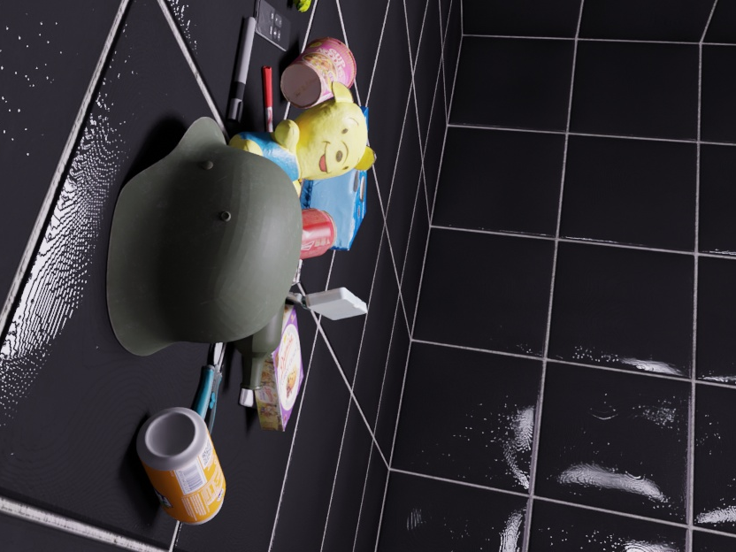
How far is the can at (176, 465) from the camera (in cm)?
92.2
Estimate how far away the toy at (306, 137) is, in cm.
107.8
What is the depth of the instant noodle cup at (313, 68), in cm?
126.2
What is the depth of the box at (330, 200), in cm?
141.1
